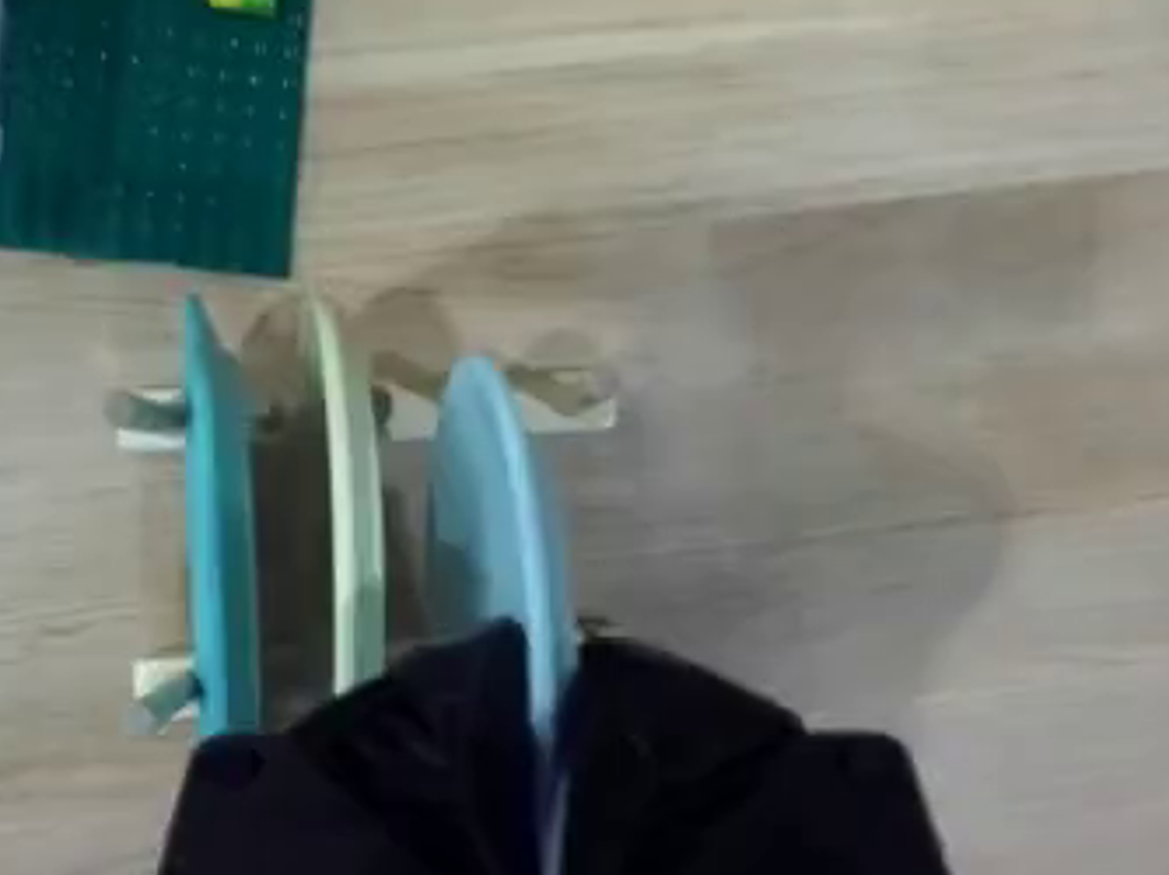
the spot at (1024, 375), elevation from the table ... 0 inches.
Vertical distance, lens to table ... 14 inches.
